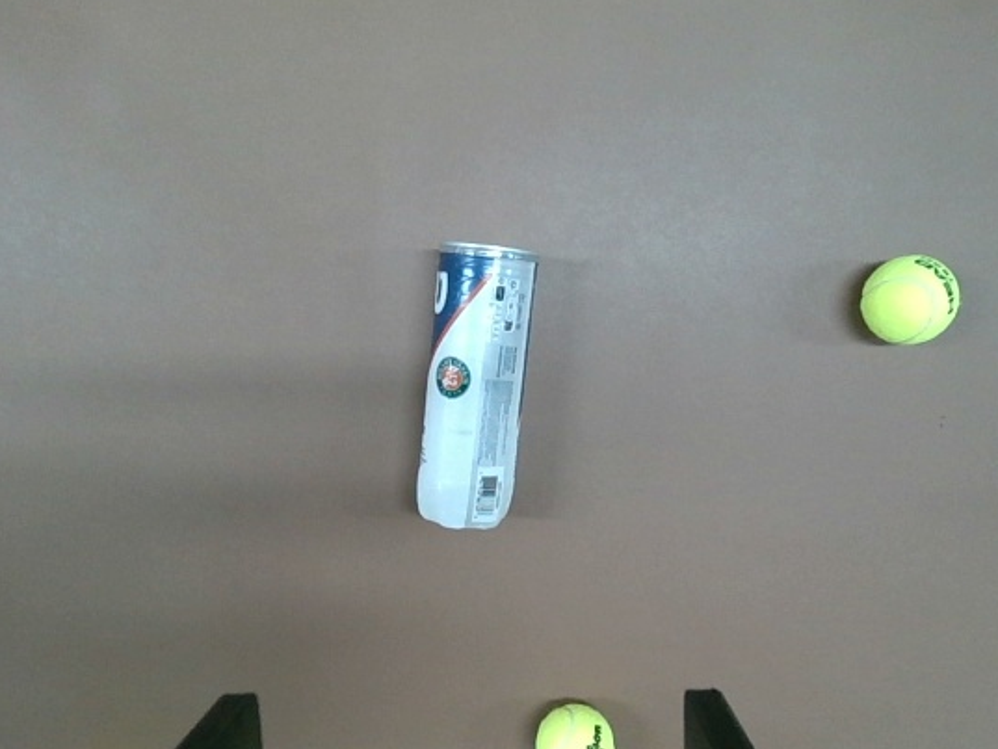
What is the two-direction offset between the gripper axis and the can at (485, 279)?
1.1 centimetres left and 13.2 centimetres up
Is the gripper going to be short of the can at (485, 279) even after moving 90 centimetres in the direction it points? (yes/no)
no
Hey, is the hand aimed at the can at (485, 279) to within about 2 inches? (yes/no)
no
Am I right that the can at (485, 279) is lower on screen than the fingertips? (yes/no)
no
